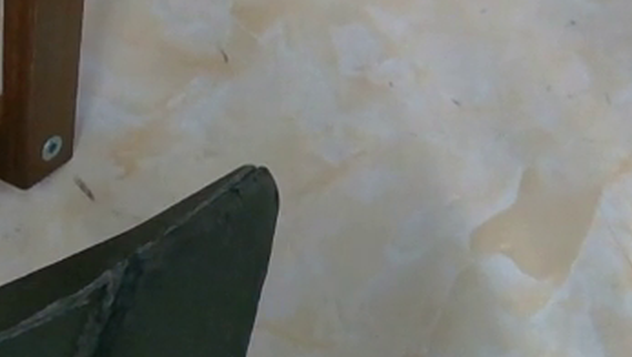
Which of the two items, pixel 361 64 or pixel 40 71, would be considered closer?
pixel 40 71

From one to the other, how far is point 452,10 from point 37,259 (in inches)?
5.62

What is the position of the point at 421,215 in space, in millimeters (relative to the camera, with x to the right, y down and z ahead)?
(32, 11, 237)

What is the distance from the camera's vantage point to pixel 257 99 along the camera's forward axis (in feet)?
0.823

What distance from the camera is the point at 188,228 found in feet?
0.385

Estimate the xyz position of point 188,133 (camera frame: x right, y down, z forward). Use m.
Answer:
(-0.037, -0.014, 0.253)

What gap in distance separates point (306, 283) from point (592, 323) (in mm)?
84

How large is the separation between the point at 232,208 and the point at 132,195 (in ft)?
0.414

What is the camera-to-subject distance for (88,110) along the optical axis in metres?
0.260

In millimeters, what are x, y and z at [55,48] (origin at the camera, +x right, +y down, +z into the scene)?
(-67, -35, 225)

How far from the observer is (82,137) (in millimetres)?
259

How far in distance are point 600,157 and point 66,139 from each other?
0.157 m

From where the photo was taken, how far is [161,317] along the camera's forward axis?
10.9cm

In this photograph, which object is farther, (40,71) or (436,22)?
(436,22)

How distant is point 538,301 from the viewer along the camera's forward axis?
22.7 cm

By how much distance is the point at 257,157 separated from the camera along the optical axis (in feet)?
0.814

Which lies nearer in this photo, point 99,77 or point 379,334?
point 379,334

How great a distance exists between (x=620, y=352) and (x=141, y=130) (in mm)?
157

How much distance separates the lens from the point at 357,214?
24.0cm

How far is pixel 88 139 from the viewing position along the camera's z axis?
0.258 m

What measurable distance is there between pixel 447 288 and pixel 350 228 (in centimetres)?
3.4
